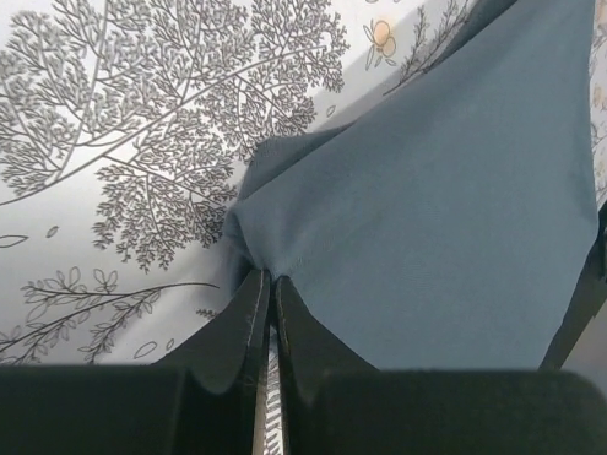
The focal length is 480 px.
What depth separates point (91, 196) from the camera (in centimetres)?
13.7

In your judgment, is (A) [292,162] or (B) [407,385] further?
(A) [292,162]

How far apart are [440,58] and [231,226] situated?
135mm

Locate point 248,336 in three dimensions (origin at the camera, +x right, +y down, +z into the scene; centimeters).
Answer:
(-1.1, 2.1, 9.2)

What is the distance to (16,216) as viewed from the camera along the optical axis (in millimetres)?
125

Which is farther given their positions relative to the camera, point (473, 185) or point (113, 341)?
point (473, 185)

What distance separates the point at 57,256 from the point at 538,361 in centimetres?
33.7

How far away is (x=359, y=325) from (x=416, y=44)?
12.6 centimetres

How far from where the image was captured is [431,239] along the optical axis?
23.0 cm

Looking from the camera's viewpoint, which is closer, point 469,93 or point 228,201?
point 228,201

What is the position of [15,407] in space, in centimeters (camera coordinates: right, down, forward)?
(-1.9, 1.2, 3.1)

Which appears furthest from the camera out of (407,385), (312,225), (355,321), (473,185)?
(473,185)

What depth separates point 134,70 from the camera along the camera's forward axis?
0.14m

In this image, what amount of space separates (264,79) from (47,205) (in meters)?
0.08

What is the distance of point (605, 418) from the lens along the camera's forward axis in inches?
1.30

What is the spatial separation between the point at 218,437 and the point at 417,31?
0.676 ft

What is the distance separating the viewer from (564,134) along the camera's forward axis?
305mm

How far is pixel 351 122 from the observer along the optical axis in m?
0.20

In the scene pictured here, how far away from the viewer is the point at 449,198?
0.23 m

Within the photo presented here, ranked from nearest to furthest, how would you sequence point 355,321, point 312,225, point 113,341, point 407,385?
point 407,385 → point 113,341 → point 312,225 → point 355,321

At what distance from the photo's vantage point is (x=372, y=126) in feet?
0.63

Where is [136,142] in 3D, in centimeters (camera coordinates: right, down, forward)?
(-5.0, -2.6, 14.2)

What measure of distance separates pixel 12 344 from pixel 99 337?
0.084ft
